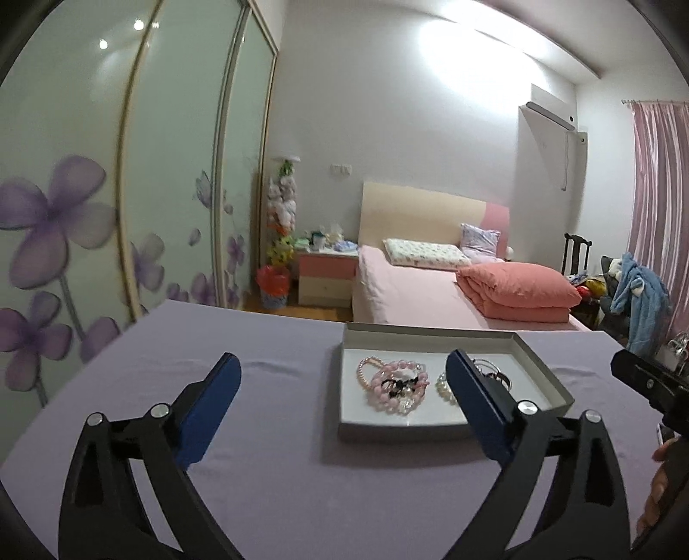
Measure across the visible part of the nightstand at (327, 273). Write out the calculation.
Real size: about 46.0 cm
Endpoints: (326, 306), (328, 249)
Size in the image = sqrt((328 - 326)^2 + (306 - 249)^2) = 57 px
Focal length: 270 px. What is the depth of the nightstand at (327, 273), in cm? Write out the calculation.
Depth = focal length * real size / size in the image = 270 * 46.0 / 57 = 217.9 cm
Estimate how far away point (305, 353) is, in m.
0.38
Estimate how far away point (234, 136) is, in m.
1.40
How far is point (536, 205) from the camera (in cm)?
220.1
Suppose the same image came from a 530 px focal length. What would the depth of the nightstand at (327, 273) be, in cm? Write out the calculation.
Depth = focal length * real size / size in the image = 530 * 46.0 / 57 = 427.7 cm
